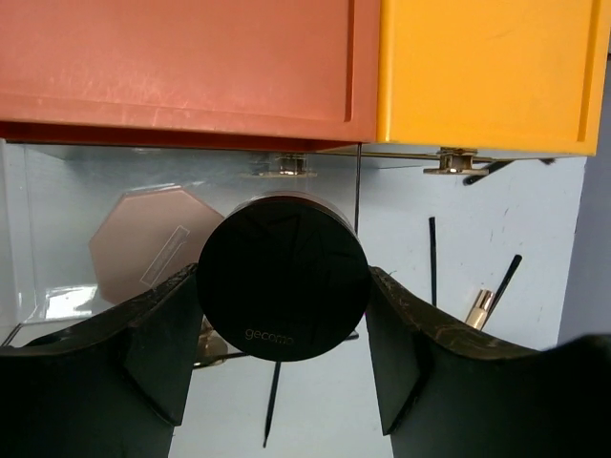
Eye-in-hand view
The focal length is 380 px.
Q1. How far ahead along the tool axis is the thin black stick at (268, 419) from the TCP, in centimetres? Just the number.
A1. 2.2

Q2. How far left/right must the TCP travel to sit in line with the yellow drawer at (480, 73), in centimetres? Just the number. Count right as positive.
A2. +9.8

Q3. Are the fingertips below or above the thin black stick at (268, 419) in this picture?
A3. above

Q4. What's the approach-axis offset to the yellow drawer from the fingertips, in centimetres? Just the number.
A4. 10.2

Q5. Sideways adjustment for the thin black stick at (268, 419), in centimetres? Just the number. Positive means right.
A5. -2.8

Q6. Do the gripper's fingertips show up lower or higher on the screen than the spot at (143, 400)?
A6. higher

